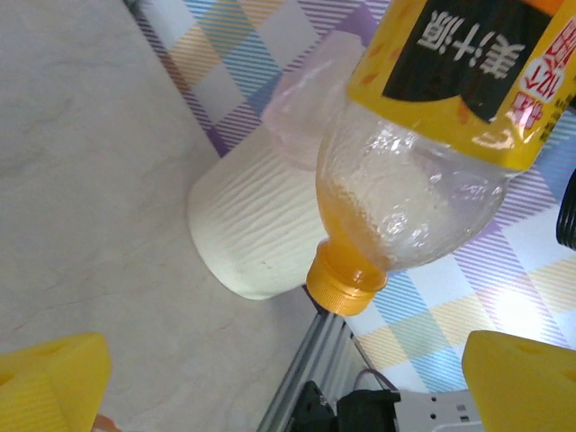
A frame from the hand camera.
* **the orange cap at column 337, row 296 distance from fingertips:** 2.3 in
* **the bottle at column 461, row 87 left-right offset relative to the gripper:** Right: 1.8 in
* **the bottle at column 461, row 87 depth along approach from the jaw tips:** 1.2 in
* **the bottle at column 461, row 87 vertical offset from gripper line, end-effector frame:** Up: 2.5 in
